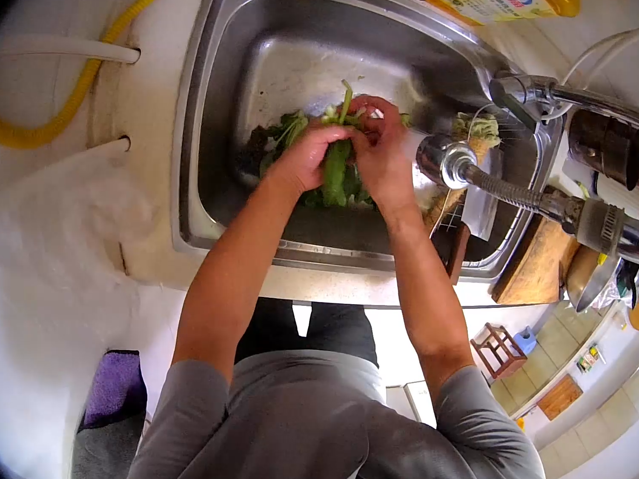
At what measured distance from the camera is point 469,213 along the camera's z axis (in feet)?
1.489

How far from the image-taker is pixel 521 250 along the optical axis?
18.25 inches

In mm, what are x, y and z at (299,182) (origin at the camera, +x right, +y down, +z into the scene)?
(-28, -77, 352)

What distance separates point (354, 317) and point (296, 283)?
0.278m

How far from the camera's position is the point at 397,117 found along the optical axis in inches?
11.84

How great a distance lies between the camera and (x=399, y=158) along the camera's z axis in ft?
0.958

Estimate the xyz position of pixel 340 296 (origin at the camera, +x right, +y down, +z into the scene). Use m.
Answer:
(0.038, 0.104, 0.468)

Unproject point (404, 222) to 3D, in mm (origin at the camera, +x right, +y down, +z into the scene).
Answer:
(101, -21, 303)

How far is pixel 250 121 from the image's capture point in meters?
0.482

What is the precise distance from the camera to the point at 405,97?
0.496 metres

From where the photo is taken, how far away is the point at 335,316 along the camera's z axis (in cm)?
66.5

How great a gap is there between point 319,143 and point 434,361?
1.126ft

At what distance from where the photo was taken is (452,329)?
1.027ft

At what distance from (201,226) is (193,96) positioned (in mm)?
191

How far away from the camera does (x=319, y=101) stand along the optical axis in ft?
1.616
